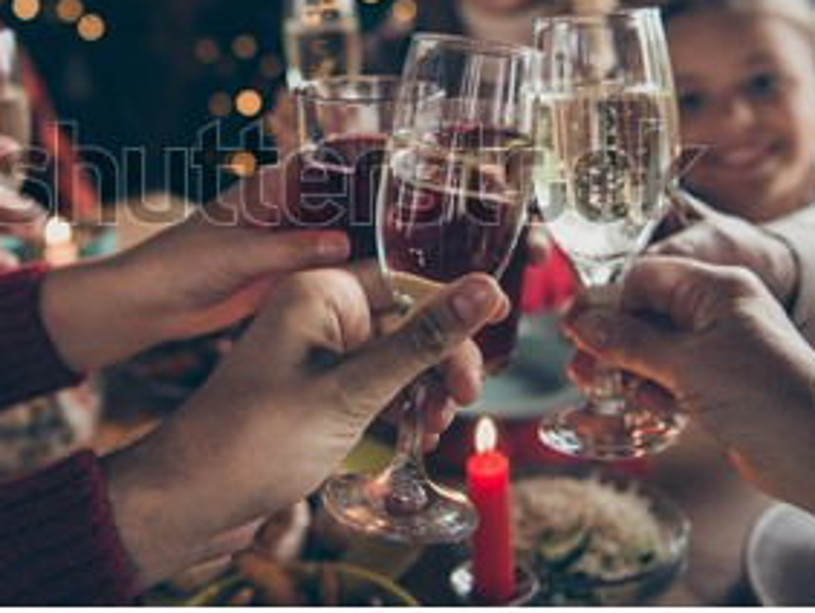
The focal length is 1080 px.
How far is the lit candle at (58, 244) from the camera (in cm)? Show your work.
Endpoints: (57, 216), (57, 266)
Actual span ≈ 6.4 cm
Span in the image = 266 - 216 = 50 px
Depth = focal length × actual span / span in the image = 1080 × 6.4 / 50 = 138.2 cm
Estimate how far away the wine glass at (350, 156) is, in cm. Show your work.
Endpoints: (362, 74), (351, 261)
Actual span ≈ 16.6 cm
Span in the image = √((362 - 351)² + (261 - 74)²) = 187 px
Depth = focal length × actual span / span in the image = 1080 × 16.6 / 187 = 95.9 cm
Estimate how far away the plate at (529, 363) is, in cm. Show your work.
Endpoints: (460, 414), (562, 316)
Actual span ≈ 17.4 cm
Span in the image = √((562 - 460)² + (414 - 316)²) = 141 px
Depth = focal length × actual span / span in the image = 1080 × 17.4 / 141 = 133.3 cm
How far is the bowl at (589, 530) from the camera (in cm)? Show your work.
Endpoints: (514, 536), (689, 536)
Actual span ≈ 15.9 cm
Span in the image = 689 - 514 = 175 px
Depth = focal length × actual span / span in the image = 1080 × 15.9 / 175 = 98.1 cm
